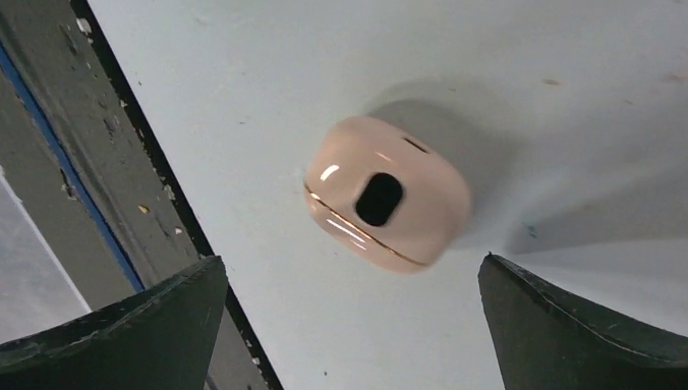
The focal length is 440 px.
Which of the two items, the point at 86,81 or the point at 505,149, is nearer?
the point at 505,149

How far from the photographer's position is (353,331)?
0.199 m

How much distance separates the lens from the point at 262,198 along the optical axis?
186mm

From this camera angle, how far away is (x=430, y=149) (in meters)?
0.136

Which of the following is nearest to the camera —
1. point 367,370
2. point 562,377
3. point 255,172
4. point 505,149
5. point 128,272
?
point 562,377

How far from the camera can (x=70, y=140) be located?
8.53 inches

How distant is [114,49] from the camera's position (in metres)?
0.183

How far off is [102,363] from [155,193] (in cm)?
14.5

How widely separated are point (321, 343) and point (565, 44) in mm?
163

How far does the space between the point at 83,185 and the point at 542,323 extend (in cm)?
22.5

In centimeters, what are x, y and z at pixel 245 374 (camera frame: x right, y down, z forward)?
(-5.6, 10.3, 24.7)

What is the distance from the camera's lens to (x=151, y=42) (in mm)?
173

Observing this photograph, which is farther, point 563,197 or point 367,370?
point 367,370

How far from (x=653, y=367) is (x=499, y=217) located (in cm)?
8.6

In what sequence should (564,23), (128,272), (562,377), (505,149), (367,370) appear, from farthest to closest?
(128,272), (367,370), (505,149), (564,23), (562,377)

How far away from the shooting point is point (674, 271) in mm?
129

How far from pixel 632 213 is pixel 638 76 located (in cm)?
4.0

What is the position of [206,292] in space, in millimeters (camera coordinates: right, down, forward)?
(-41, 29, 129)

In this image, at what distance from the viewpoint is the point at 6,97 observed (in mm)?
218

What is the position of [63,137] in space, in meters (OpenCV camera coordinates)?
(-0.138, -0.028, 0.218)

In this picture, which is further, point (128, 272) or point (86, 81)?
point (128, 272)

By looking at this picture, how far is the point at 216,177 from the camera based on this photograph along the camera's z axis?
191 millimetres
